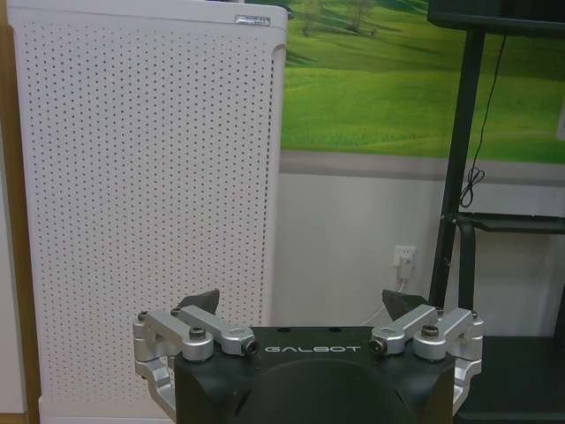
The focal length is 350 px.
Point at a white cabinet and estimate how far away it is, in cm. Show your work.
Pixel: (146, 203)
Endpoints: (28, 211), (275, 211)
Size in pixels = 275 − 28 = 247 px
Actual size ≈ 54.3 cm
Depth = focal length × actual size ÷ size in pixels = 350 × 54.3 ÷ 247 = 76.9 cm
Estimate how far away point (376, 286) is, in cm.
137.4
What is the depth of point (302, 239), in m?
1.33
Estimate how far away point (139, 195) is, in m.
0.76
